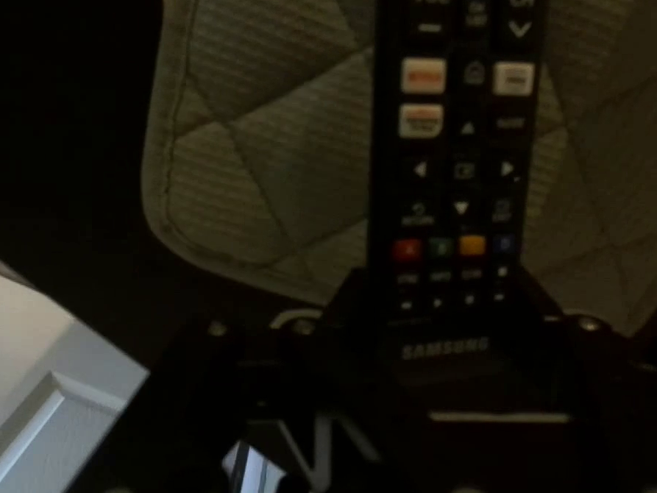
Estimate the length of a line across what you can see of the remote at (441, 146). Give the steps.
Actual span ≈ 4.1 cm
Edge pixels: (372, 143), (531, 150)
Span in pixels = sqrt((531 - 372)^2 + (150 - 143)^2) = 159 px
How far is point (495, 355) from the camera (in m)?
0.153
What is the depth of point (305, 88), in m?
0.180
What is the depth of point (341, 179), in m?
0.192
